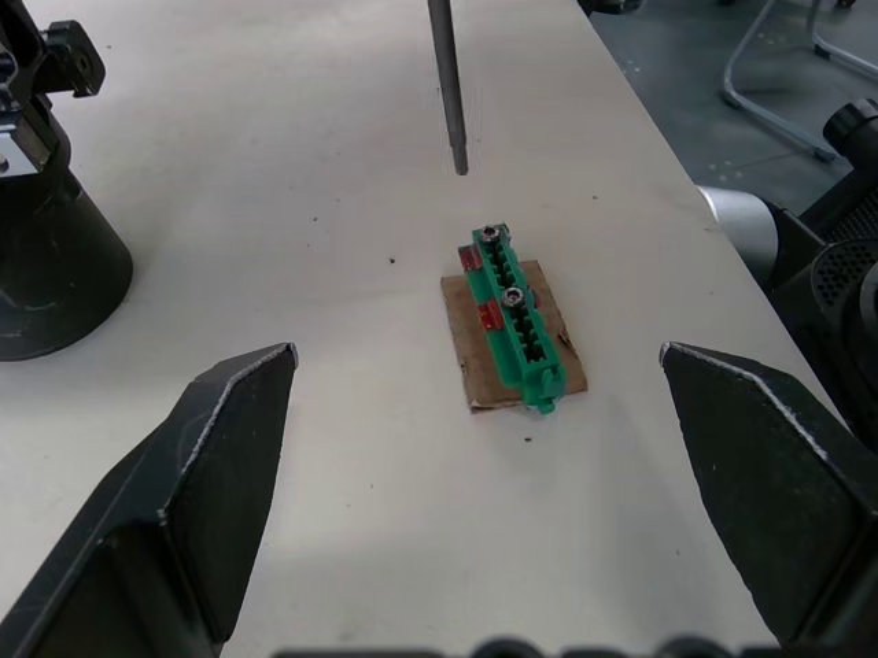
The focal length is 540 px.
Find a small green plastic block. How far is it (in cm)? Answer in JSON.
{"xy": [523, 348], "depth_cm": 12.0}
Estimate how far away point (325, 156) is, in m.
0.181
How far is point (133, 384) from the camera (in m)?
0.136
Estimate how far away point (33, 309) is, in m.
0.130
